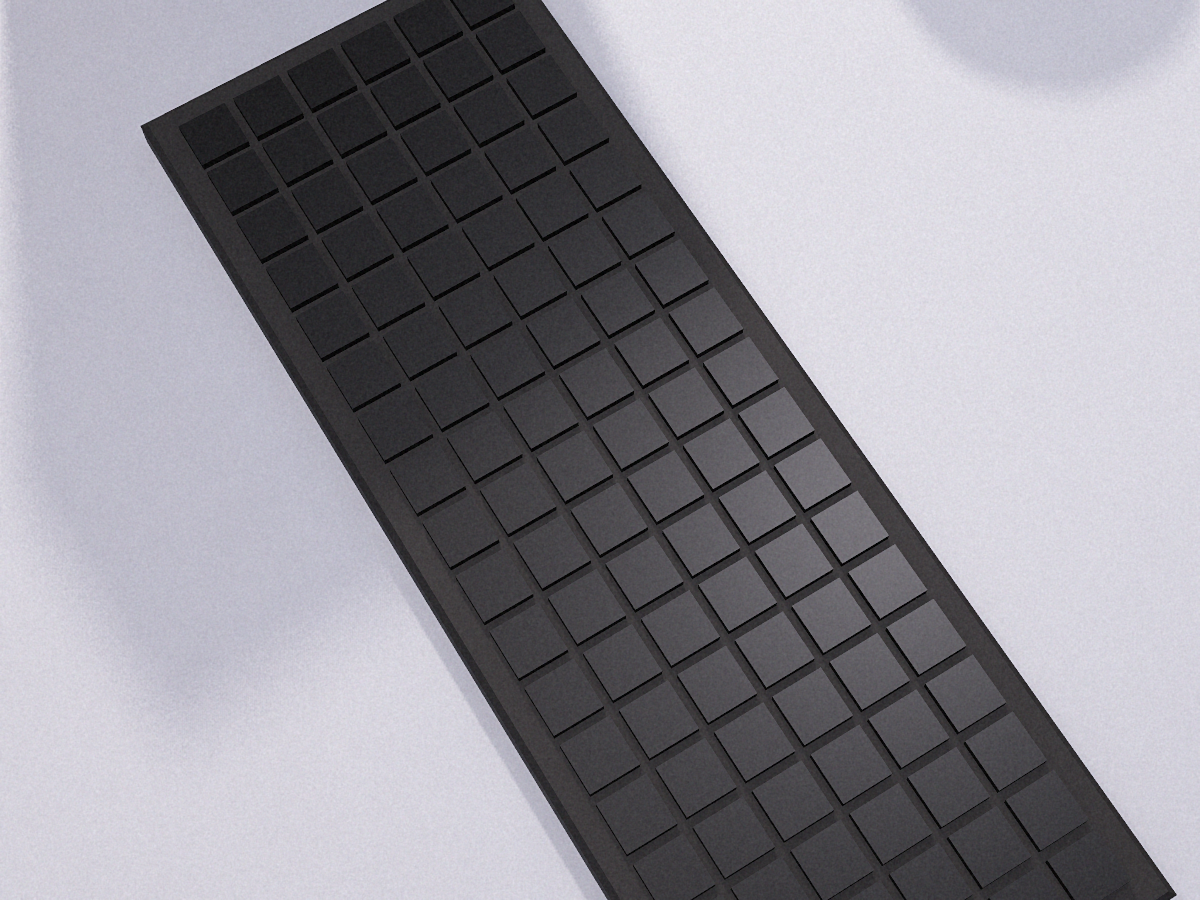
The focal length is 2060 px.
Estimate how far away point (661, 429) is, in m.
0.600
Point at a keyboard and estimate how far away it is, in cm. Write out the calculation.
Position in the image: (625, 482)
Edges: (458, 653), (821, 394)
Size in the image = √((821 - 458)² + (653 - 394)²) = 446 px
Real size ≈ 13.1 cm
Depth = focal length × real size / size in the image = 2060 × 13.1 / 446 = 60.5 cm
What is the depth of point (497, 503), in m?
0.589
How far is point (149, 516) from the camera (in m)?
0.606
